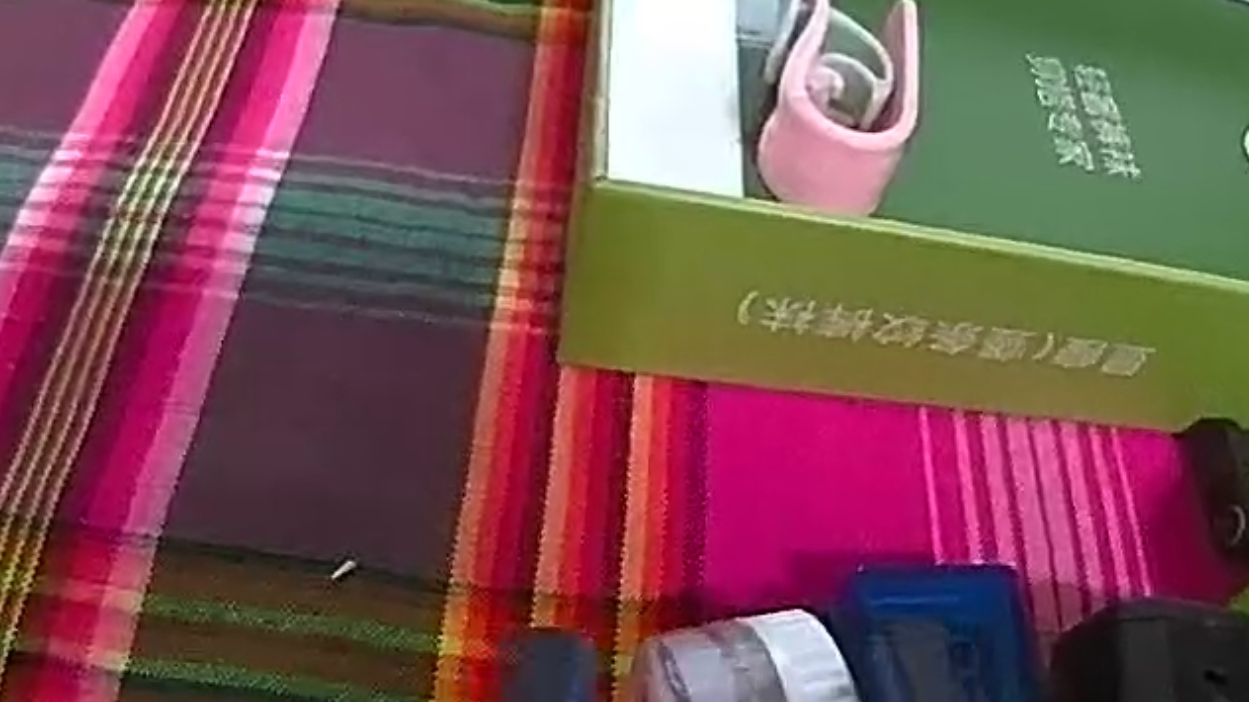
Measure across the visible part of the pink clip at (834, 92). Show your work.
True size ≈ 2.3 cm
Endpoints: (771, 82), (917, 107)
Apparent size = √((917 − 771)² + (107 − 82)²) = 148 px
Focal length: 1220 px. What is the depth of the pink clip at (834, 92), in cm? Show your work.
Distance from the camera = focal length × true size / apparent size = 1220 × 2.3 / 148 = 19.0 cm
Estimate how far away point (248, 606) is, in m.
0.133
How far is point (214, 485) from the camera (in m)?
0.142
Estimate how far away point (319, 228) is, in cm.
17.0
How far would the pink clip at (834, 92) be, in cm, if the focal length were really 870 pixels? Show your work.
Distance from the camera = focal length × true size / apparent size = 870 × 2.3 / 148 = 13.5 cm
